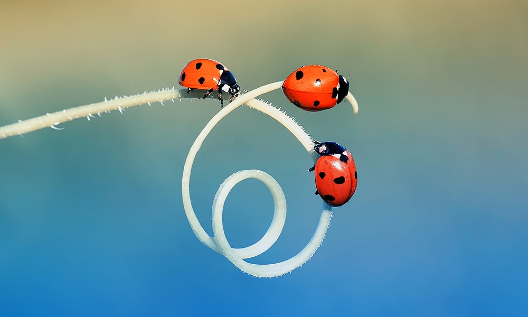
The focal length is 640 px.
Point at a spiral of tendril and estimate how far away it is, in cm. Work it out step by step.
Pixel: (272, 186)
Edges: (248, 92), (257, 276)
Span in the image = √((257 - 248)² + (276 - 92)²) = 184 px
Real span ≈ 2.0 cm
Depth = focal length · real span / span in the image = 640 · 2.0 / 184 = 7.0 cm
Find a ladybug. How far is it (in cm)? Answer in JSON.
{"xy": [315, 87], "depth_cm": 7.1}
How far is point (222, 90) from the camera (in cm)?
7.2
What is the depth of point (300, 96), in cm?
7.1
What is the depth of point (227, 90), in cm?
7.1
